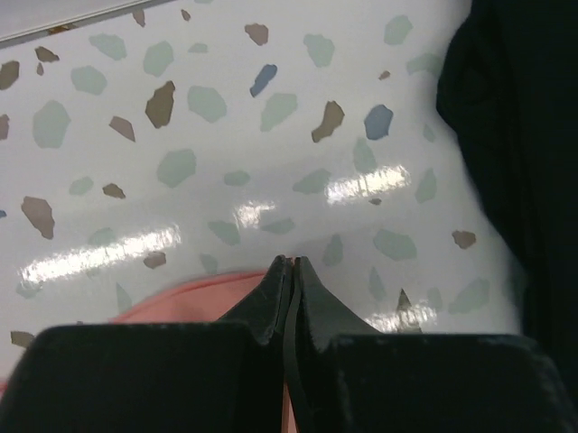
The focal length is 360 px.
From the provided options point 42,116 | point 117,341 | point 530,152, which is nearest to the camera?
point 117,341

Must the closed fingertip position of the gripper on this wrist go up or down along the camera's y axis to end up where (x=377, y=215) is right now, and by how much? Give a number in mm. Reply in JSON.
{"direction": "up", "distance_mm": 21}

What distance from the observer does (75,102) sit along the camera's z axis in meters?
0.155

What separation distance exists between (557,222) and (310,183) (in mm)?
96

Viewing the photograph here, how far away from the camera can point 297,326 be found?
86 mm

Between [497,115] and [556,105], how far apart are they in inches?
0.76

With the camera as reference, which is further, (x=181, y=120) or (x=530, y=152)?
(x=181, y=120)

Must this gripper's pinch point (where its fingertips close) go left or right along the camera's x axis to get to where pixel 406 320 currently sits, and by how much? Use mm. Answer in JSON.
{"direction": "right", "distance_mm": 53}

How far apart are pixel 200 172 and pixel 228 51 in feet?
0.178

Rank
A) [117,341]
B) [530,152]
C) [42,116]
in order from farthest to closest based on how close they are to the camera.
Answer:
[42,116]
[530,152]
[117,341]

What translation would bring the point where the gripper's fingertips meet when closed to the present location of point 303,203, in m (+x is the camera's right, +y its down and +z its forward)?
(0.005, -0.026, 0.010)

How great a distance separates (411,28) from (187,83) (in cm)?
10.1

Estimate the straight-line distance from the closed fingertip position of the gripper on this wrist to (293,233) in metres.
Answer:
0.017

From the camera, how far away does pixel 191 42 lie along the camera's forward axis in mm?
154

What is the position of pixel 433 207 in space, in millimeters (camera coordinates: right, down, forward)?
(62, -6, 161)

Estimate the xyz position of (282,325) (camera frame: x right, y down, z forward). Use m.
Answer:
(-0.003, 0.023, 0.080)

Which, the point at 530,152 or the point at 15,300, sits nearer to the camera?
the point at 530,152

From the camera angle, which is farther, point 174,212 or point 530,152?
point 174,212

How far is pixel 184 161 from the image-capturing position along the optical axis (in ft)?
0.515

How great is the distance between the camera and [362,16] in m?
0.154

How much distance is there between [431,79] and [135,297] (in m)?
0.165

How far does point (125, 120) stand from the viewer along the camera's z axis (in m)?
0.155

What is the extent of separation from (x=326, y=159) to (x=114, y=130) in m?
0.095

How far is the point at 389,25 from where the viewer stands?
0.508 feet

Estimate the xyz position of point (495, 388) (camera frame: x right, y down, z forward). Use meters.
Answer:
(0.017, 0.014, 0.030)

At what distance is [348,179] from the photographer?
0.159 metres

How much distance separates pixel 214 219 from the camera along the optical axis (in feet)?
0.522
